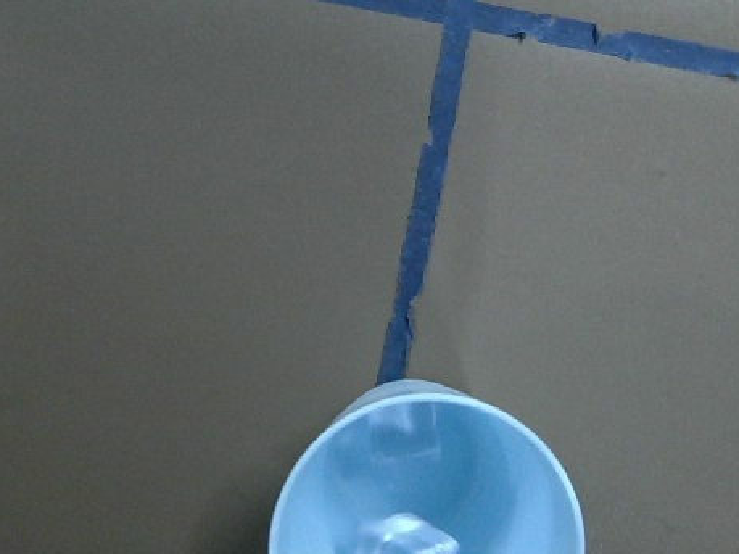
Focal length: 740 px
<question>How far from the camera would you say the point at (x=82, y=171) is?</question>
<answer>Estimated at 26.1 cm.</answer>
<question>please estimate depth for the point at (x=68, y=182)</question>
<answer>I'd say 26.1 cm.</answer>
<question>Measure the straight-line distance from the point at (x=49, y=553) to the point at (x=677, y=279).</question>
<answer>roughly 24.1 cm</answer>
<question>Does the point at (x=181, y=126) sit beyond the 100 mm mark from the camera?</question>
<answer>Yes.</answer>
